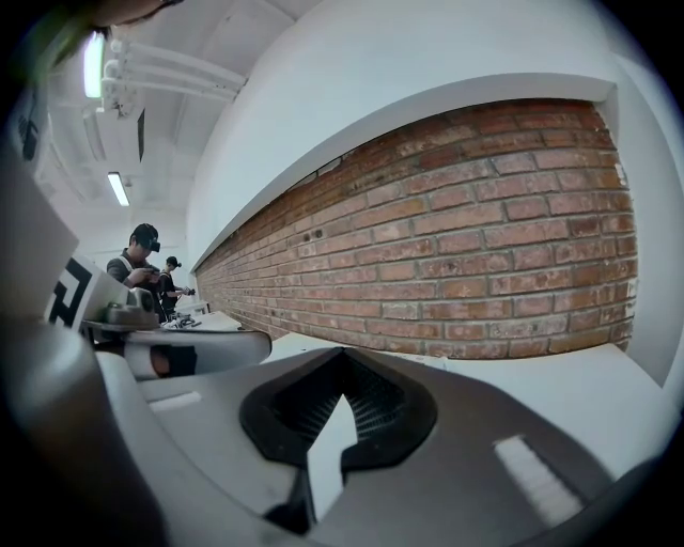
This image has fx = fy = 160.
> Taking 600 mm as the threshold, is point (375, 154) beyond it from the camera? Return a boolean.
False
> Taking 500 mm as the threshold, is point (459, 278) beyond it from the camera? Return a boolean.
False
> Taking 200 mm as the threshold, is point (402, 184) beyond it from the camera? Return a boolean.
True
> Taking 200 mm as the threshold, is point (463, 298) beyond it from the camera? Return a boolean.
True
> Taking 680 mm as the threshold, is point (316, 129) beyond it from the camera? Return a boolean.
False
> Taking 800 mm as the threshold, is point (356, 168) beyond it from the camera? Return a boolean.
False
